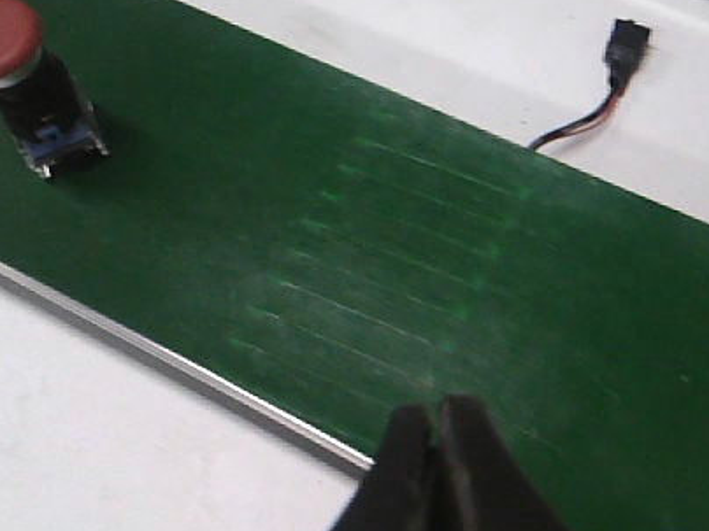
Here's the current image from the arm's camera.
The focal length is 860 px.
depth order pixel <369, 356> vs pixel <483, 102> - farther: pixel <483, 102>
depth diff pixel <694, 146> - pixel <339, 377> (millimeters): 97
farther of pixel <501, 388> and pixel <557, 97>: pixel <557, 97>
pixel <186, 314> distance to camera (millimeters): 352
